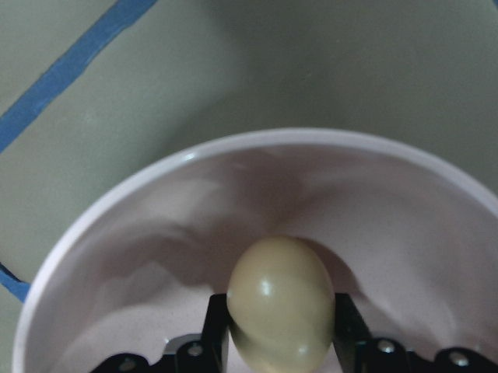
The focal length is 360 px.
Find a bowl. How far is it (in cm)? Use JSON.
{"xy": [400, 225], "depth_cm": 15.0}
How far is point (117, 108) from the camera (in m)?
0.147
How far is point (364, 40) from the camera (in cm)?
14.4
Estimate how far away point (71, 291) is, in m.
0.158
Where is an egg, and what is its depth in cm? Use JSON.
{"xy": [281, 291], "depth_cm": 12.9}
